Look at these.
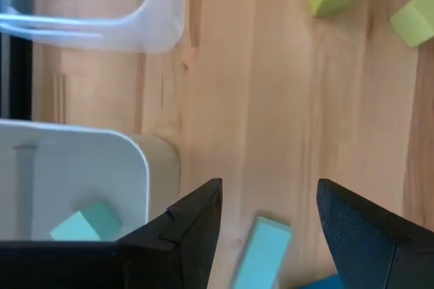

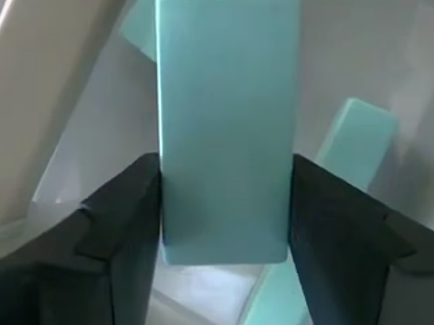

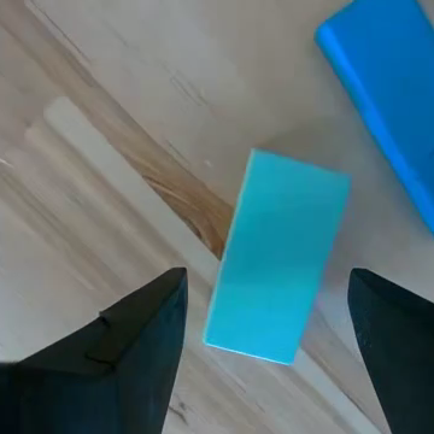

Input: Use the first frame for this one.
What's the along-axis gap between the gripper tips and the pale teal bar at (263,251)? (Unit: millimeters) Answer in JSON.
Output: {"value_mm": 69}
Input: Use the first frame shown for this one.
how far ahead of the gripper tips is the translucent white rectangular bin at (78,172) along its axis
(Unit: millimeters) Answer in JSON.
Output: {"value_mm": 97}
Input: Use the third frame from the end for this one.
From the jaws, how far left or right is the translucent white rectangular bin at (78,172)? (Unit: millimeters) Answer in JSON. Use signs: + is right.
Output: {"right_mm": -152}
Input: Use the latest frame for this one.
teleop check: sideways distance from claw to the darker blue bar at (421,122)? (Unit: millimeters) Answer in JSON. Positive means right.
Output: {"right_mm": 38}
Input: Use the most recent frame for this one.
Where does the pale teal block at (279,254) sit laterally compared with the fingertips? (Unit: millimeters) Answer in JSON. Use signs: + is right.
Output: {"right_mm": 1}
